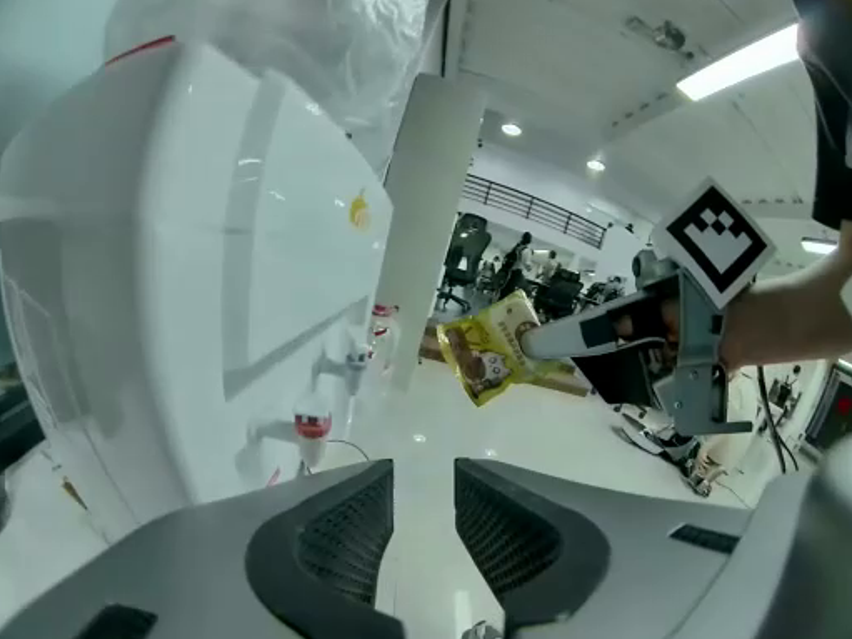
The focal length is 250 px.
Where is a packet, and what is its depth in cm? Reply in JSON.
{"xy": [479, 346], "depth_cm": 22.6}
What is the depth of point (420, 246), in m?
1.403
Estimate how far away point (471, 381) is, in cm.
22.0
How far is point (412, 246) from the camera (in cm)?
140.3
